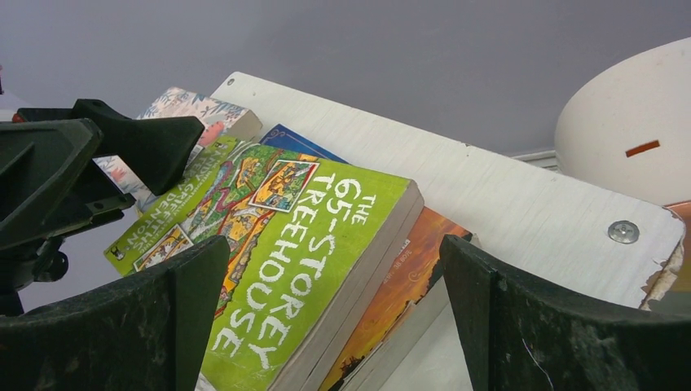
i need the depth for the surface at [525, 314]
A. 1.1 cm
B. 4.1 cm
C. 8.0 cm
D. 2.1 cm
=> C
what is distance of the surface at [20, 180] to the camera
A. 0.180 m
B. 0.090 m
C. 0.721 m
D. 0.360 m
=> A
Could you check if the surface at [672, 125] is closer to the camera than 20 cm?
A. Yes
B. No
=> B
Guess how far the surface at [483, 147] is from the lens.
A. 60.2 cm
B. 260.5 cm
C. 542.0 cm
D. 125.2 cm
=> A
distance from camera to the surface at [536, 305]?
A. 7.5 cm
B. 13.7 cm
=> A
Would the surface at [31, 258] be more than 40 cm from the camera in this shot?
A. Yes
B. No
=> B
